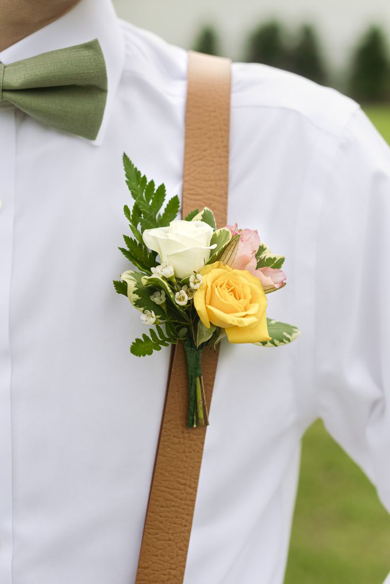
How far away does the white rose at (182, 245) sit from the point where this was shot?
about 0.544 meters
Tell me how far into the scene the blush pink rose at (250, 260) sits, measured from the camera.
about 0.554 meters
Distance of the stem wrapped in green tape at (195, 387) from the lens?
about 0.580 meters
Estimate the distance between the camera and the yellow rose at (232, 303).
about 0.534 meters
Give me the range from the camera to the boutonniere at (195, 282).
about 0.545 meters
How far would I have to move to get from the yellow rose at (232, 303) to the blush pink rose at (250, 260) in a straight line?
about 0.033 meters
What's the straight distance from the white rose at (182, 245) over to the boutonniere at (195, 282)?
about 0.022 meters
